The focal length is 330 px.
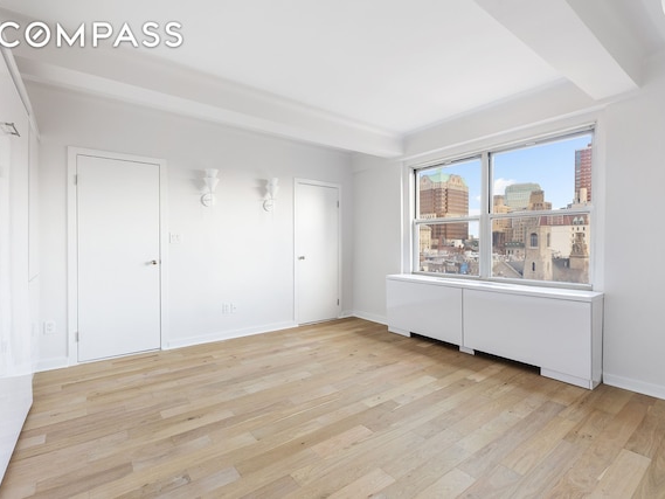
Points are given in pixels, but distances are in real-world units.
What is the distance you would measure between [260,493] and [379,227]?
12.6ft

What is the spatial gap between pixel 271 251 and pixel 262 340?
1.18 meters

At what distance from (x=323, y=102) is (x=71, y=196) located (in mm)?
2612

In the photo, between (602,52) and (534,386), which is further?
(534,386)

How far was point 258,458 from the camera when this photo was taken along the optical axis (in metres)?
1.91

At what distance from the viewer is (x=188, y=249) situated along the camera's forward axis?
13.1 ft

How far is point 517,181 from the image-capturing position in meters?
3.52

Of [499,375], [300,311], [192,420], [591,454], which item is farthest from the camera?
[300,311]

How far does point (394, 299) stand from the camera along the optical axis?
4.37 meters

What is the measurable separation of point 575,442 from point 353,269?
12.4ft

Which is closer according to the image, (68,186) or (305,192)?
(68,186)

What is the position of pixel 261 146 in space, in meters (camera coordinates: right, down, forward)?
(-0.94, -1.37, 4.48)

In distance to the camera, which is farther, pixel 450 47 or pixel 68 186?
pixel 68 186

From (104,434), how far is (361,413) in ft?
5.45

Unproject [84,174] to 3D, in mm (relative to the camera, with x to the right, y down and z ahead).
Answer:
(-2414, -732, 3391)

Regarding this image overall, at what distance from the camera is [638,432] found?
6.59 feet

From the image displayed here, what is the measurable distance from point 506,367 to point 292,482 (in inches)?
92.7

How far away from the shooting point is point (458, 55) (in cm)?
252

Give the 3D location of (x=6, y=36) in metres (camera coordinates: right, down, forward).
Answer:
(-2.04, -1.33, 2.20)

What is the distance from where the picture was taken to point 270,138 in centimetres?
454

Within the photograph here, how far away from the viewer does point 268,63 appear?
8.95 ft

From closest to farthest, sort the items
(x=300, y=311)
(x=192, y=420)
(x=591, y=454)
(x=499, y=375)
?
(x=591, y=454), (x=192, y=420), (x=499, y=375), (x=300, y=311)

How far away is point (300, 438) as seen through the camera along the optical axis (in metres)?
2.08
